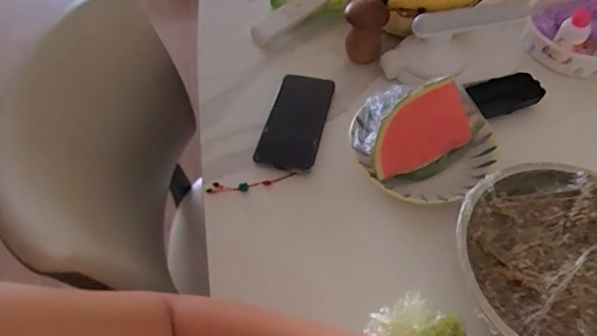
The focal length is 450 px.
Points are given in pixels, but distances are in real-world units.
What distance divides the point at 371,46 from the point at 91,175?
2.613 feet

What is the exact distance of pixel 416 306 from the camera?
0.40 meters

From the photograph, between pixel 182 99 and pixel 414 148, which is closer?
pixel 414 148

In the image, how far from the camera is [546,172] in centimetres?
45.4

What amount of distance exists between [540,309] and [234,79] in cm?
48.8

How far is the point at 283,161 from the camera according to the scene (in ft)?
1.80

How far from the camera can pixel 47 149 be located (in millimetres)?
1106

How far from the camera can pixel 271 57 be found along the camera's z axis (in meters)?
0.67

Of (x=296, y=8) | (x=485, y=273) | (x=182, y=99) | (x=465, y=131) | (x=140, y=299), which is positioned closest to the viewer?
(x=140, y=299)

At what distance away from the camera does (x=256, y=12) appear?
0.72 meters

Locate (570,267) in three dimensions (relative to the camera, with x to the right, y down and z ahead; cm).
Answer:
(24.8, 9.0, 39.2)

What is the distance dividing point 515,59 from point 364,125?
0.899 feet

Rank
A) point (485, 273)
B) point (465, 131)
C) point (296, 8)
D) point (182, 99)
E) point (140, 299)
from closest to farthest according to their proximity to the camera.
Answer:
point (140, 299) < point (485, 273) < point (465, 131) < point (296, 8) < point (182, 99)

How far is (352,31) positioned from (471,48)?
16.6 cm

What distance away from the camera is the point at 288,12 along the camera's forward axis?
2.239 feet

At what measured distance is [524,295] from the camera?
0.40m

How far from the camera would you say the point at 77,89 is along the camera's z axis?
105.2cm

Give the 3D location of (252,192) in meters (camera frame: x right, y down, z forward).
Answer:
(-0.055, 0.029, 0.537)

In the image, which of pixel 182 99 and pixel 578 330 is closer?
pixel 578 330

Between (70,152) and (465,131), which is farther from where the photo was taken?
(70,152)

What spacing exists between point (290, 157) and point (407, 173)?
0.470ft

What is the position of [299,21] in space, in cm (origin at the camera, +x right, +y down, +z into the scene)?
(0.2, -22.5, 68.5)

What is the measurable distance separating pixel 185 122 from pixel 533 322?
89.8 centimetres
